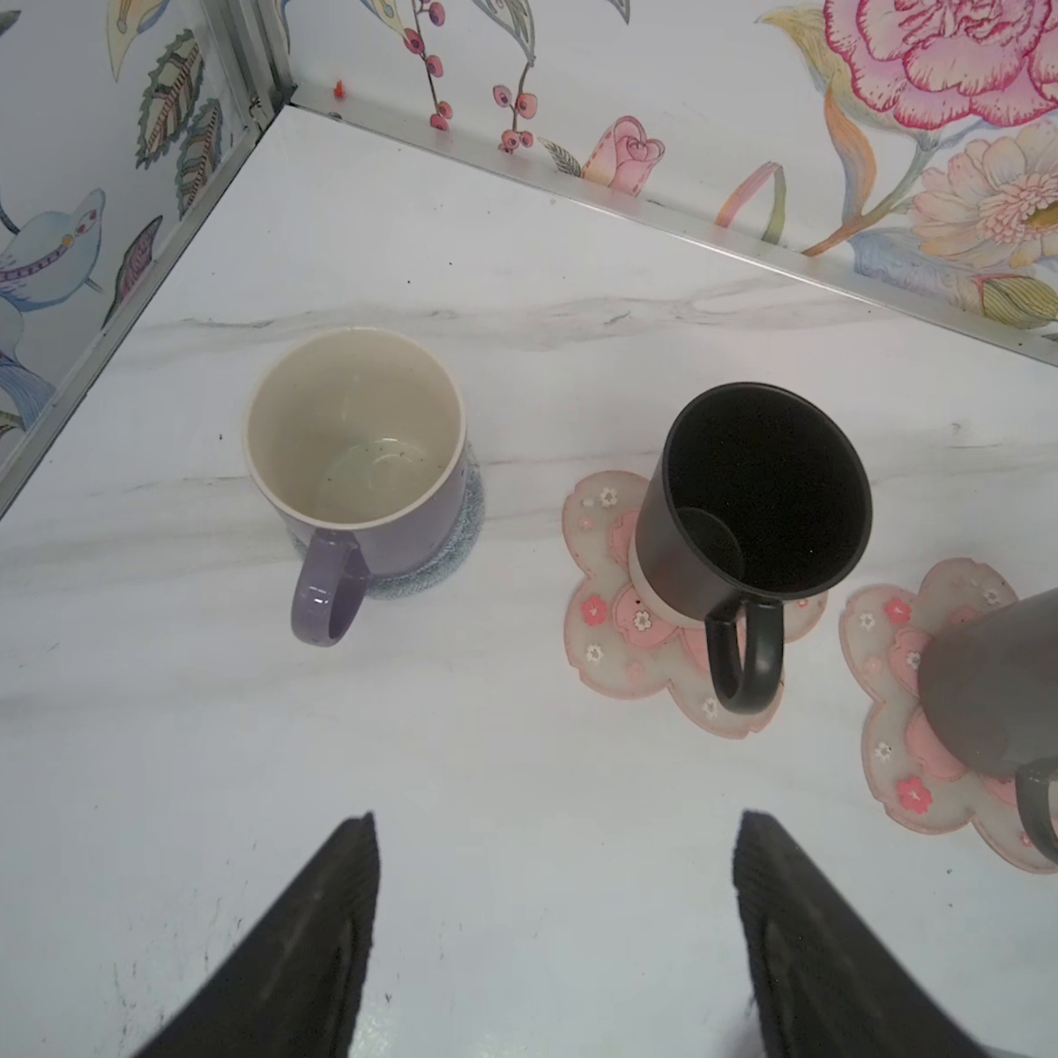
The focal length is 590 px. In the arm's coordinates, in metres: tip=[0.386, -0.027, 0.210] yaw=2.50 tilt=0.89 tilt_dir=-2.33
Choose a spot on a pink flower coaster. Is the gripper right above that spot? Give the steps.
Pink flower coaster: at (636, 655)
Going straight down, the gripper lands at: (501, 814)
Offset right in the image ~ 0.067 m
Offset up in the image ~ 0.070 m
Image right, in the arm's axes = (cos(yaw), sin(yaw)) = (cos(2.50), sin(2.50)) = (-0.801, 0.598)
Image up, in the arm's axes = (-sin(yaw), cos(yaw)) = (-0.598, -0.801)
Move = offset right * image right + offset up * image up = 0.067 * (-0.801, 0.598) + 0.070 * (-0.598, -0.801) = (-0.096, -0.016) m
Goal = tip + move = (0.386, -0.027) + (-0.096, -0.016) = (0.290, -0.043) m
Length of the move = sqrt((-0.096)**2 + (-0.016)**2) = 0.097 m
Lined up (within 0.02 m)? 0.097 >= 0.02, so no
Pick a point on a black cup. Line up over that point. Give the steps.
Black cup: at (759, 504)
Going straight down, the gripper lands at: (501, 814)
Offset right in the image ~ 0.122 m
Offset up in the image ~ 0.132 m
Image right, in the arm's axes = (cos(yaw), sin(yaw)) = (cos(2.50), sin(2.50)) = (-0.801, 0.598)
Image up, in the arm's axes = (-sin(yaw), cos(yaw)) = (-0.598, -0.801)
Move = offset right * image right + offset up * image up = 0.122 * (-0.801, 0.598) + 0.132 * (-0.598, -0.801) = (-0.177, -0.033) m
Goal = tip + move = (0.386, -0.027) + (-0.177, -0.033) = (0.209, -0.060) m
Length of the move = sqrt((-0.177)**2 + (-0.033)**2) = 0.180 m
Lined up already (within 0.02 m)? 0.180 >= 0.02, so no
